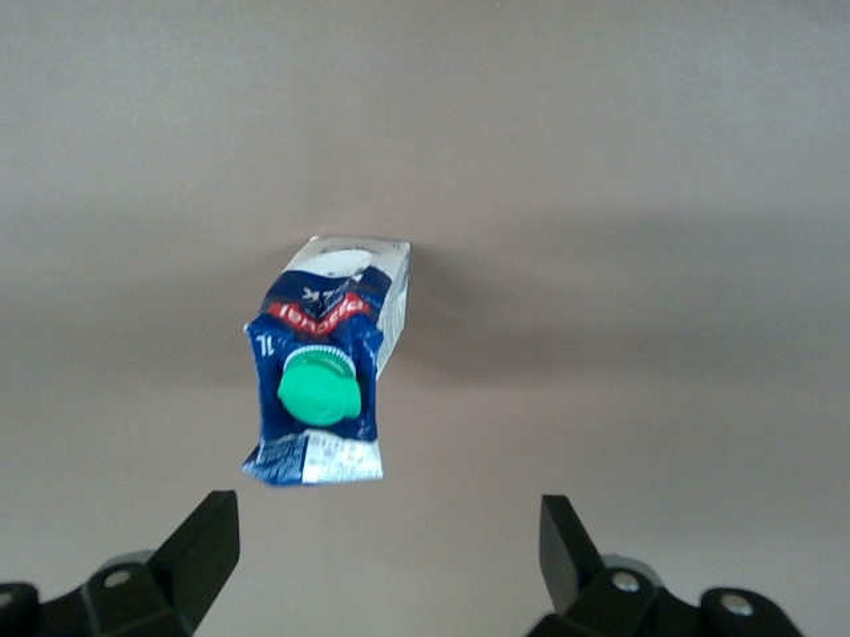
Distance from the jaw tips to the carton @ column 328, row 377 along the approach axis?
(A) 9.3 centimetres
(B) 4.7 centimetres
(C) 18.5 centimetres
Answer: B
What left-right shift would put the TCP in line with the carton @ column 328, row 377?
(A) right 2.9 centimetres
(B) left 2.9 centimetres
Answer: B
For pointing straight at the carton @ column 328, row 377, is the needed shift up or down in the camera frame?
(A) up
(B) down
Answer: A
